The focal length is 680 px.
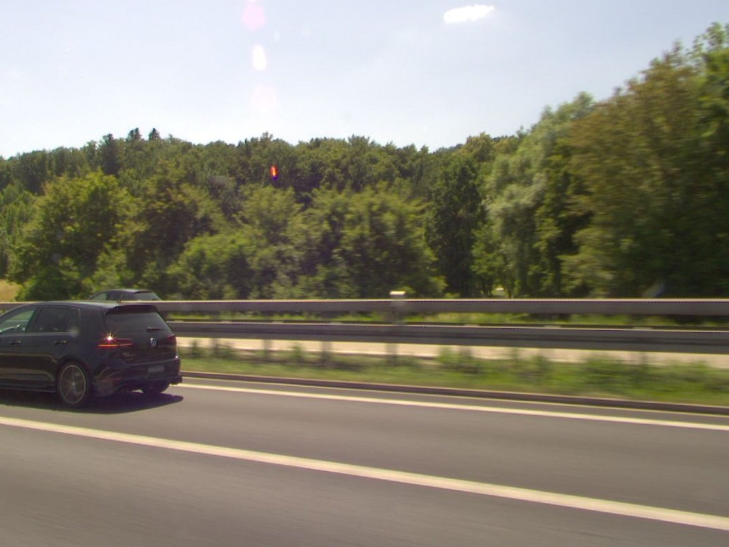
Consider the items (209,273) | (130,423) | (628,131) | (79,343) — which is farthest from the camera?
(209,273)

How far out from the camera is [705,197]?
2595cm

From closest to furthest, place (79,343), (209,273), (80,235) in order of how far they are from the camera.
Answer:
(79,343) → (209,273) → (80,235)

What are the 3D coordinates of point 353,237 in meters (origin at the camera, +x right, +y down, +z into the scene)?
(-0.62, -1.60, 31.93)

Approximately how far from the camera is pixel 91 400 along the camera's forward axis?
9493 mm

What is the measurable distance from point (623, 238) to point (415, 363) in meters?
16.7

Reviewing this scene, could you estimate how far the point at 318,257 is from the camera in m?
34.0

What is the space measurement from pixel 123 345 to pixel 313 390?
3.38 metres

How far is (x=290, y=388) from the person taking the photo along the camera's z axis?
36.5 ft

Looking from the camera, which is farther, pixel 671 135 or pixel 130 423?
pixel 671 135

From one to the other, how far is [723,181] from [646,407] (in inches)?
721

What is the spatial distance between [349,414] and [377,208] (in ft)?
81.9

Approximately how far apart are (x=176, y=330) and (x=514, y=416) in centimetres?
447

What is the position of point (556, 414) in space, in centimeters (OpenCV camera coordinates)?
(238, 172, 889)

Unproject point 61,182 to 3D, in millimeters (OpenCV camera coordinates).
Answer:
(-21049, -6112, 45092)

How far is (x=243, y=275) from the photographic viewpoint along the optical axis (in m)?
34.2

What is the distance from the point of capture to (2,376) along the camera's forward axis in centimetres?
939

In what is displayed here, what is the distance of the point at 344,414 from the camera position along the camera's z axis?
28.9 ft

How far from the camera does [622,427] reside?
26.8ft

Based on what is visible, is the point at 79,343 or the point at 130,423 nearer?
the point at 130,423

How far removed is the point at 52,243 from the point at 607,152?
32.4 meters

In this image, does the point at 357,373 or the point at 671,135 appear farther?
the point at 671,135

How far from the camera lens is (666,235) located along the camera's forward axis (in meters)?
25.7
